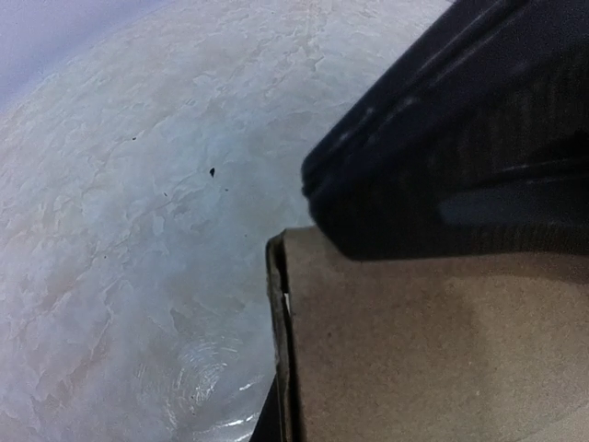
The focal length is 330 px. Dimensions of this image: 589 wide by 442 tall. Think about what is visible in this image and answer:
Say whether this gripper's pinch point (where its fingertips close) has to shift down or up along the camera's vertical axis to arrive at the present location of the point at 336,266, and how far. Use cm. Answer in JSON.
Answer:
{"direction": "up", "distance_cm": 4.3}

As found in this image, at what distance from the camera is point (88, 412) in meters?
0.127

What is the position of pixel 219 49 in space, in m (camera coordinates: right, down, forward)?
(-0.074, -0.169, 0.282)

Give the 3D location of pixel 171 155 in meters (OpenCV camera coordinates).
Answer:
(-0.086, -0.046, 0.212)

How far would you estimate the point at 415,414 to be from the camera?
4.3cm

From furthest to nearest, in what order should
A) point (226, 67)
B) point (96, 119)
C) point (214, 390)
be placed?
1. point (226, 67)
2. point (96, 119)
3. point (214, 390)

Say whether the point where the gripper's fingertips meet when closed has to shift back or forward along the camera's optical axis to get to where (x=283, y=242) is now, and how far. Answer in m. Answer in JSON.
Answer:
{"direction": "back", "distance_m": 0.032}

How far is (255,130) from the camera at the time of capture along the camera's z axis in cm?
22.3

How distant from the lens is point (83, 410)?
0.419 ft

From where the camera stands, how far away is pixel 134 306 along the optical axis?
15.9 centimetres

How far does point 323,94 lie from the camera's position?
24.5cm

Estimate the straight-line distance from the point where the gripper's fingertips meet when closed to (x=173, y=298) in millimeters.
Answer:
96

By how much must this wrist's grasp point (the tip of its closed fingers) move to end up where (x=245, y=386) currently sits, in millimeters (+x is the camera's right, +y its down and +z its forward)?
(-25, 28, 47)

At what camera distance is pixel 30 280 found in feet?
0.534

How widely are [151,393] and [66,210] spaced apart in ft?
0.457

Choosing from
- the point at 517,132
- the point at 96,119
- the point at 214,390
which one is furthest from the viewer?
the point at 96,119

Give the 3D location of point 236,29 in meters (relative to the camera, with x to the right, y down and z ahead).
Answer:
(-0.064, -0.205, 0.303)

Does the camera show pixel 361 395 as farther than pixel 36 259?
No

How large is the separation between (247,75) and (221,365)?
22.5 cm

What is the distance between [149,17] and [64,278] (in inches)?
13.75

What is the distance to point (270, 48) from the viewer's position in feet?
0.921

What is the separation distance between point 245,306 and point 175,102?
17.6cm

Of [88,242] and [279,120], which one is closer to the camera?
[88,242]

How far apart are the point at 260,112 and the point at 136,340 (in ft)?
0.575

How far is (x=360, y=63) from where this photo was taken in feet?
0.887

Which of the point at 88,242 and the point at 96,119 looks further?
the point at 96,119

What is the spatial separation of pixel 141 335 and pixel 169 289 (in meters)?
0.030
